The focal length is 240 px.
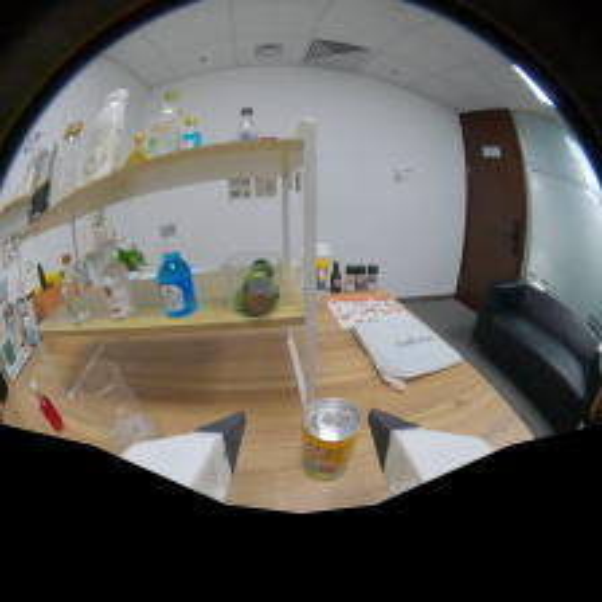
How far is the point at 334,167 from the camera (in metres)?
1.817

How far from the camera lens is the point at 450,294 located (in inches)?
101.57

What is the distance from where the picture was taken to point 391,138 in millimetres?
1745

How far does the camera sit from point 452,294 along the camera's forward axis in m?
2.589

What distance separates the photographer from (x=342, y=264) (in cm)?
218.9

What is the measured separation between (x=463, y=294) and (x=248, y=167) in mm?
3026

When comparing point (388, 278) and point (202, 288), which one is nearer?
point (202, 288)

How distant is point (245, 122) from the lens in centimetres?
25.2

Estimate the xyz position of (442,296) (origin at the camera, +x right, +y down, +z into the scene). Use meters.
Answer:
(1.757, -0.072, 2.558)

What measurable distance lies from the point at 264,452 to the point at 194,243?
1.985 meters

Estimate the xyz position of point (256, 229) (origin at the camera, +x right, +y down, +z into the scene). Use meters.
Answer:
(-0.382, -0.627, 1.928)

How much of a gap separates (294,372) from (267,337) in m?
0.127

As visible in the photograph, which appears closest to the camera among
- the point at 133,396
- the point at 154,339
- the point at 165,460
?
the point at 165,460

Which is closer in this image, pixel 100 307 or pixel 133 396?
pixel 133 396

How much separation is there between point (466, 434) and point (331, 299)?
51.6 cm

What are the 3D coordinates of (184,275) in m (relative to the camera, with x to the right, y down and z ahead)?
(-0.122, -0.028, 0.222)

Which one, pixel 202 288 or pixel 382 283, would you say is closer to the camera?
pixel 202 288

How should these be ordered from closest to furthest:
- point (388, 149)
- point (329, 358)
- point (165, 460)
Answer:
point (165, 460) < point (329, 358) < point (388, 149)

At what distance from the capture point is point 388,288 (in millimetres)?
2386

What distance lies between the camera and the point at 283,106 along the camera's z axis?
59.24 inches

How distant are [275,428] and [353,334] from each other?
27.7 cm

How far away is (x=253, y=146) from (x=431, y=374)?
428 mm

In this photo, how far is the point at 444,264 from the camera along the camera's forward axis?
2.395m
